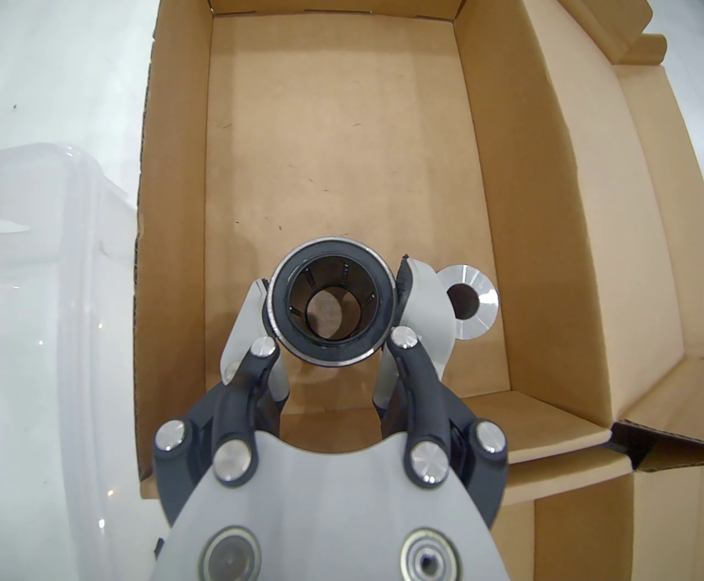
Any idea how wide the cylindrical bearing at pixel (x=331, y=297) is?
5.1 centimeters
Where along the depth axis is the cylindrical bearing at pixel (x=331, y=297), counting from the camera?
17.6 centimeters
